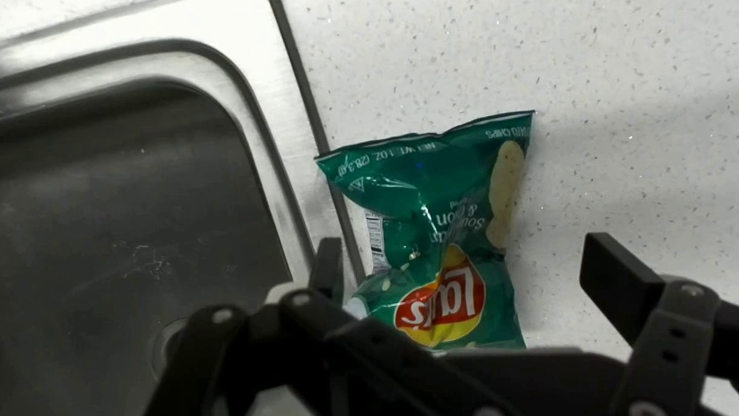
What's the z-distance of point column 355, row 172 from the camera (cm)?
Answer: 23.4 cm
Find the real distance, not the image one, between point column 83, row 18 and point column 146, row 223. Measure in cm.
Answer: 22.8 cm
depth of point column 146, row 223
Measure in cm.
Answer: 44.4 cm
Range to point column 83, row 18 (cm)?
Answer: 26.2 cm
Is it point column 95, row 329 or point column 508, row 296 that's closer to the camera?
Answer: point column 508, row 296
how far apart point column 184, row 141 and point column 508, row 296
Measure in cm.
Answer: 31.3 cm
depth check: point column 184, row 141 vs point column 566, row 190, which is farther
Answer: point column 184, row 141
